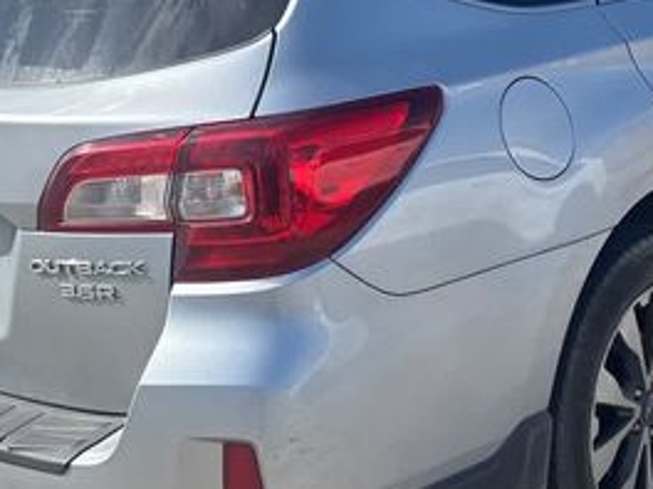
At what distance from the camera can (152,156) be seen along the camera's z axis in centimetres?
223

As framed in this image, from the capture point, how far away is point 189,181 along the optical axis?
2210 mm

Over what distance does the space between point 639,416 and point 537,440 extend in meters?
0.46

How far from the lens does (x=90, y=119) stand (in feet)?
7.54

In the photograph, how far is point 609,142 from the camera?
271 centimetres

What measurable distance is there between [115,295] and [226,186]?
29 centimetres

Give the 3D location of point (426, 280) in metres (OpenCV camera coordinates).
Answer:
(0.18, 0.07, 2.33)

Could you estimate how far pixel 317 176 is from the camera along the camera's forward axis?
2.21 metres

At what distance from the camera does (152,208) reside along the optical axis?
2.25 metres

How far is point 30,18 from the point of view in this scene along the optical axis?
2602 millimetres

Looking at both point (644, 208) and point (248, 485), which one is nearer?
point (248, 485)

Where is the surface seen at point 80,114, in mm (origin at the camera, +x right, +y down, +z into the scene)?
(-430, -231, 2317)

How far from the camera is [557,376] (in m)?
2.70

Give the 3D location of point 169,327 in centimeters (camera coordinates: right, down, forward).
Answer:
(-26, 14, 225)

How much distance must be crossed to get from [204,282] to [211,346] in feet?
0.36

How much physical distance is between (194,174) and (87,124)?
0.76 ft

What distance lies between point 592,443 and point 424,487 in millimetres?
537

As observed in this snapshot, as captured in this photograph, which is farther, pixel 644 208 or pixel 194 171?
pixel 644 208

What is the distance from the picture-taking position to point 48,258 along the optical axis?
237 centimetres

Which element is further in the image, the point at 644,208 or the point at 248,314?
the point at 644,208

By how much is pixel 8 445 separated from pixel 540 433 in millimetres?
1027
